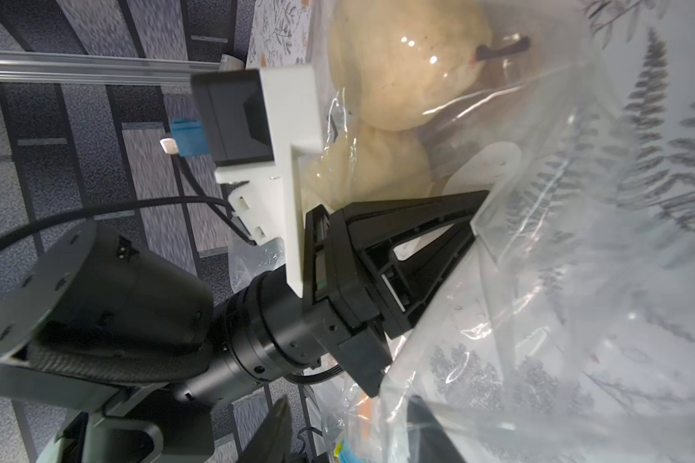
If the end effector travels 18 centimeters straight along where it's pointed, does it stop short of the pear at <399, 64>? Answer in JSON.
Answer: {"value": false}
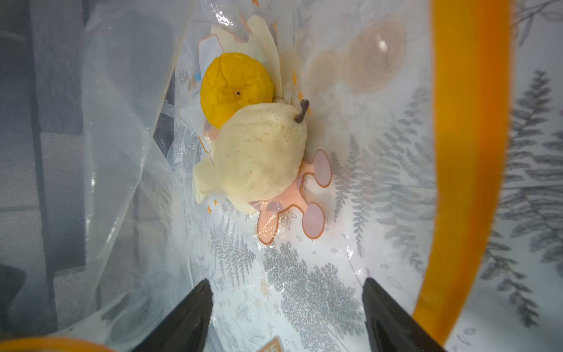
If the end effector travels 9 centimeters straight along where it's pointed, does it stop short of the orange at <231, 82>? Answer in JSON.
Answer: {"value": true}
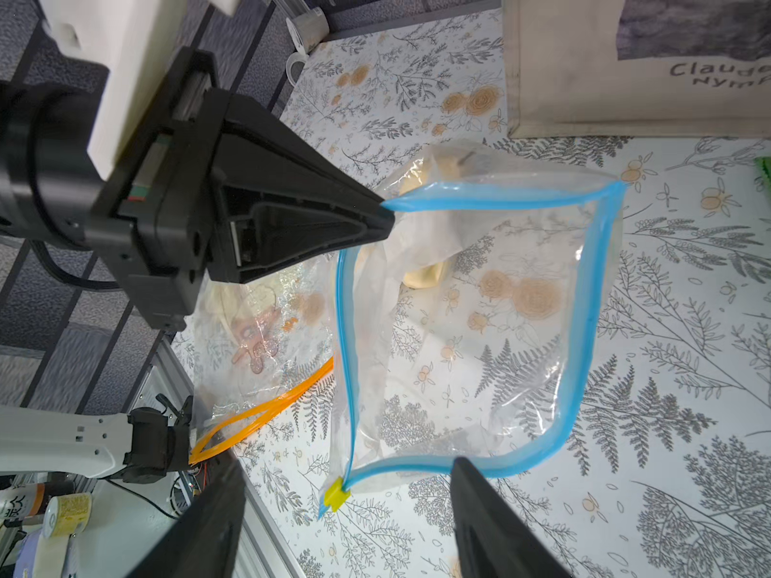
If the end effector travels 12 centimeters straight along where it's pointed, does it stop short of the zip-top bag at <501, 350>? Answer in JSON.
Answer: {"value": true}
